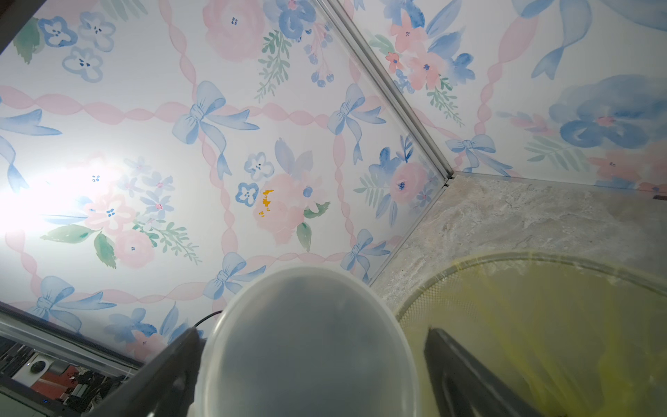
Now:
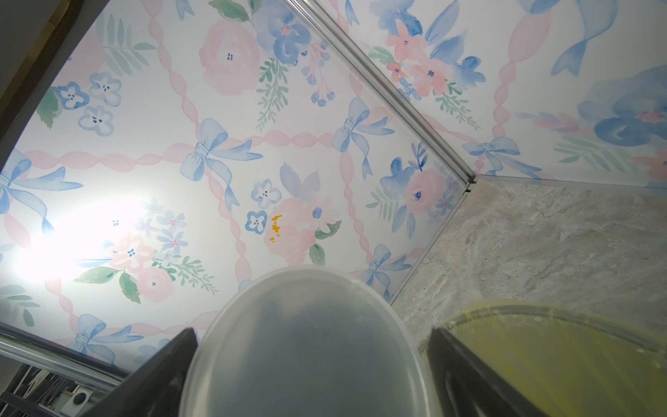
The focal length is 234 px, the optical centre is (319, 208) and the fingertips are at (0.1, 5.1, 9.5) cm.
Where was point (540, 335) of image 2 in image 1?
[519, 275]
